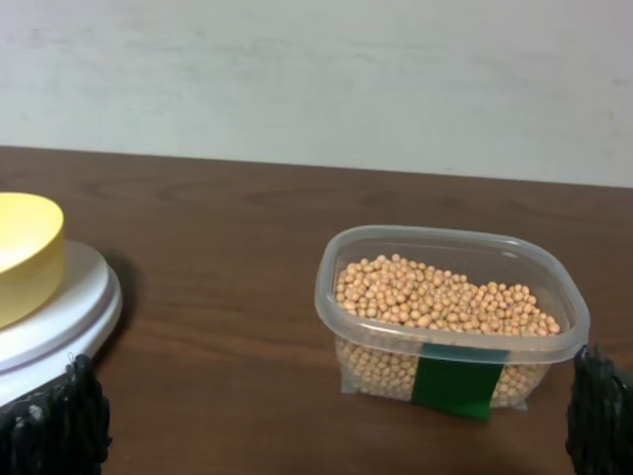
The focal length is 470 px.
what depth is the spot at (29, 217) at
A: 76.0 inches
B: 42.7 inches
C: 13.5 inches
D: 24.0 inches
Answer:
C: 13.5 inches
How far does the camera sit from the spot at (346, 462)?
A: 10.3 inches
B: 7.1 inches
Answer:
A: 10.3 inches
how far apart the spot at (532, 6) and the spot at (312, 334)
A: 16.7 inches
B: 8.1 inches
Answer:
A: 16.7 inches
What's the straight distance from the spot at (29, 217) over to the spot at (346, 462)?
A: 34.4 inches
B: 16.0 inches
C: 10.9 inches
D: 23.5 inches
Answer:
C: 10.9 inches
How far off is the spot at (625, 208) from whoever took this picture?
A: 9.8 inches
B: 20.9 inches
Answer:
B: 20.9 inches
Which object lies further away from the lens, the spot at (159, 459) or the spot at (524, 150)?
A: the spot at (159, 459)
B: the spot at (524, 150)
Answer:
B: the spot at (524, 150)
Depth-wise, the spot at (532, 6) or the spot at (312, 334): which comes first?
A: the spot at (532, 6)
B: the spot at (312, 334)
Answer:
B: the spot at (312, 334)
